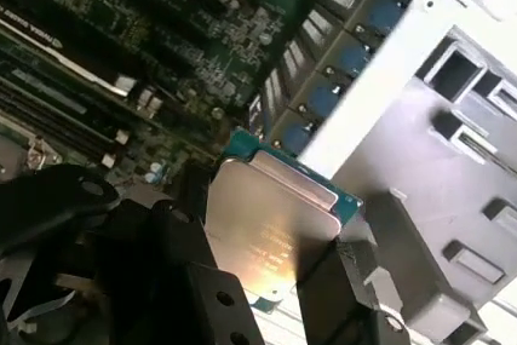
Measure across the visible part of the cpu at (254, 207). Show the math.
Real size ≈ 4.0 cm
Endpoints: (215, 174), (315, 259)
Apparent size = √((315 - 215)² + (259 - 174)²) = 131 px
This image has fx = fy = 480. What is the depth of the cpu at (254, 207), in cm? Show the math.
Distance = focal length × real size / apparent size = 480 × 4.0 / 131 = 14.7 cm
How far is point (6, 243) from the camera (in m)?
0.08
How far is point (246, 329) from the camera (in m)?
0.08
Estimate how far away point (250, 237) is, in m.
0.14
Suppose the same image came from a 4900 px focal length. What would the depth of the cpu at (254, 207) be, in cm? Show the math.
Distance = focal length × real size / apparent size = 4900 × 4.0 / 131 = 149.6 cm
